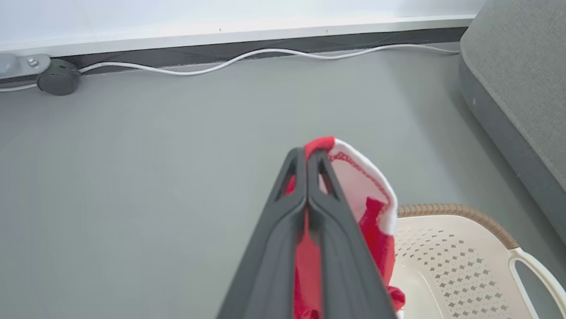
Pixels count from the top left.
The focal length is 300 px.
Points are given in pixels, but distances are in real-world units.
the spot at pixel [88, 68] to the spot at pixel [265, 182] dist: 32.8cm
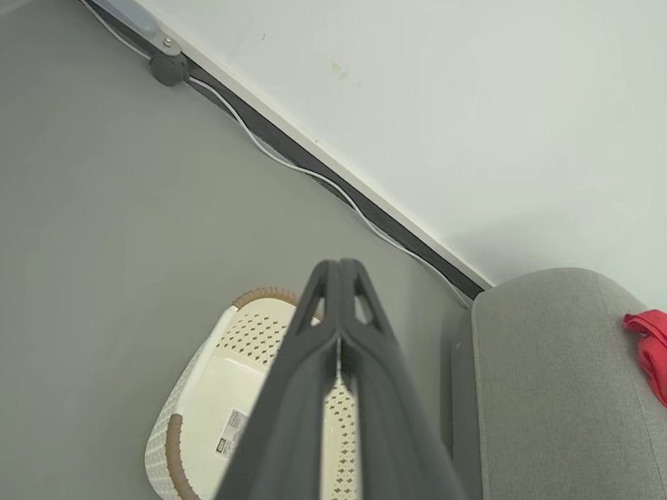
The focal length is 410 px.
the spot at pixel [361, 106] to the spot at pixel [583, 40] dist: 30.4cm
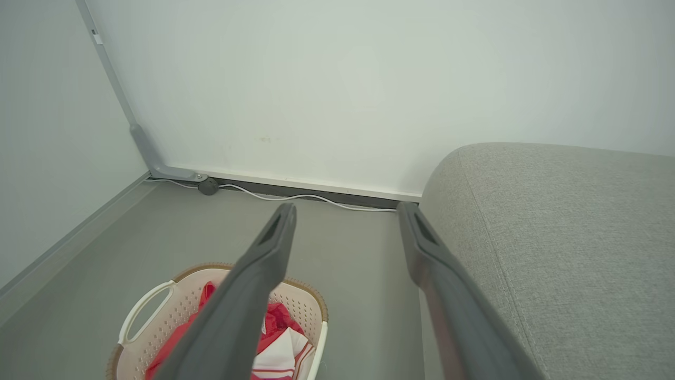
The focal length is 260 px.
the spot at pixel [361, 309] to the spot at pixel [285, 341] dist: 16.5cm
